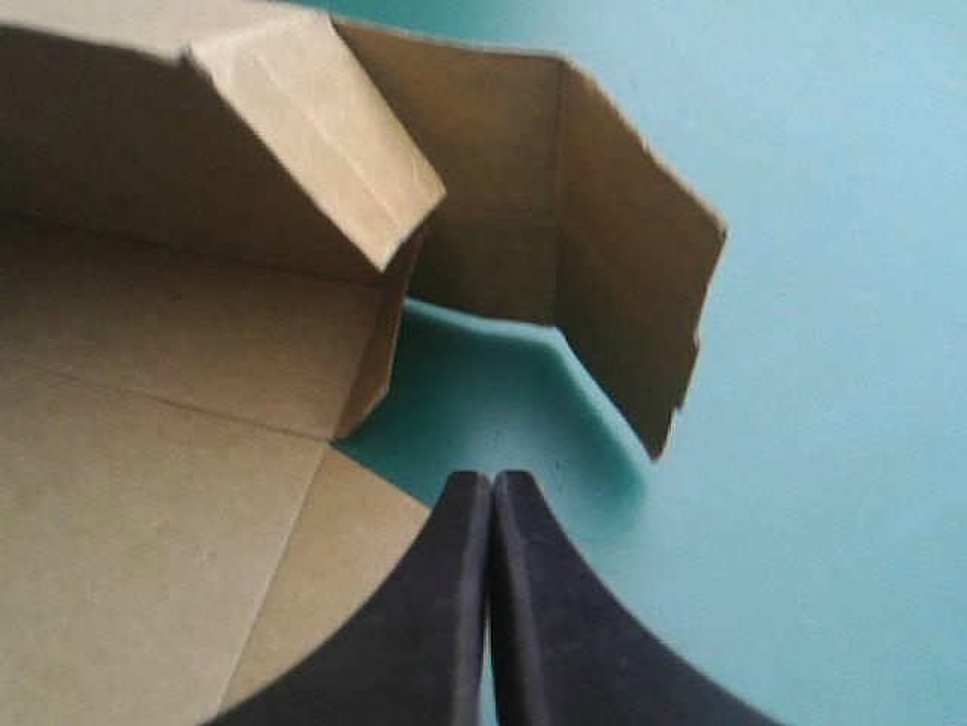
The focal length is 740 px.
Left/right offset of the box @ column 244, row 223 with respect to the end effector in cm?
Left by 13 centimetres.
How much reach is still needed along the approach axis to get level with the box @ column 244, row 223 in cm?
Approximately 30 centimetres.
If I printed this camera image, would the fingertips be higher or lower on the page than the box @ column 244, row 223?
Lower.
